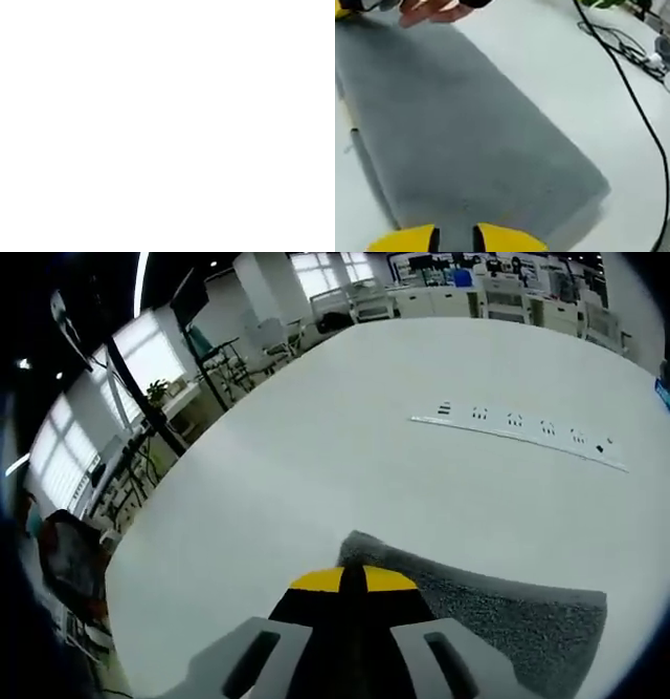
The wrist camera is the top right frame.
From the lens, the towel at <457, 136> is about 0.228 m away.
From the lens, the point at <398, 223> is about 0.159 m away.
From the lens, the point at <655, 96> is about 0.556 m away.
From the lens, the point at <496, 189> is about 0.202 m away.
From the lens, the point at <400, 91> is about 0.240 m away.
